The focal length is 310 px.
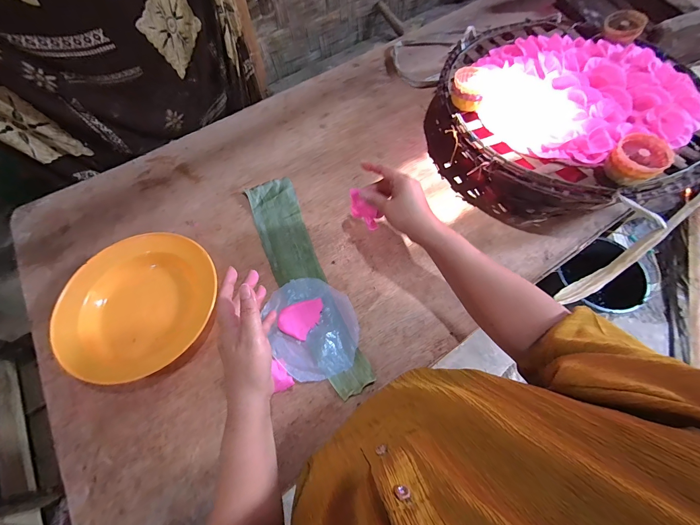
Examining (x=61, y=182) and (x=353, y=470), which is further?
(x=61, y=182)

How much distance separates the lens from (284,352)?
0.43m

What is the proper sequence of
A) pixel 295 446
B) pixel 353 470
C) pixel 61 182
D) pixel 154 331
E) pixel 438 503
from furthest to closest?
1. pixel 61 182
2. pixel 154 331
3. pixel 295 446
4. pixel 353 470
5. pixel 438 503

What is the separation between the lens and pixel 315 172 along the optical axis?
1.971ft

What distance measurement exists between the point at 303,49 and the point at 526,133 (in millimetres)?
630

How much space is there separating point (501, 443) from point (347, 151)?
0.54m

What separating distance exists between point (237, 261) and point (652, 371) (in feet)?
1.61

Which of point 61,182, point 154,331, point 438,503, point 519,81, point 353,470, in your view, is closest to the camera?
point 438,503

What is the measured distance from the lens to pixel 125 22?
48.0cm

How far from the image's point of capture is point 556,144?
1.506 ft

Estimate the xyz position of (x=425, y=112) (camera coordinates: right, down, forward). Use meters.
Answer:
(0.153, -0.305, 0.624)

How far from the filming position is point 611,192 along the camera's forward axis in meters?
0.42

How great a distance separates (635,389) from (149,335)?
21.33 inches

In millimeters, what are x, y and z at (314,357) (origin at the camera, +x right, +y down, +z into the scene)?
(-49, 131, 425)

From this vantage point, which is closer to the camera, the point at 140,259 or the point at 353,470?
the point at 353,470

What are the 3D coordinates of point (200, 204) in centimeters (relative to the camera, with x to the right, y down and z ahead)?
(-27.4, -10.7, 56.4)

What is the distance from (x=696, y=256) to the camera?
1.36 metres

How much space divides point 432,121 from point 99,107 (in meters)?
0.59

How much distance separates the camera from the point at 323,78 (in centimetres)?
71.5

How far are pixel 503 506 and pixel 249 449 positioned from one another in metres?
0.21

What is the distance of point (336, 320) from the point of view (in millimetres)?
447

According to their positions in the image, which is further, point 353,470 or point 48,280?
point 48,280

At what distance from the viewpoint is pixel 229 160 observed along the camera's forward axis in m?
0.61
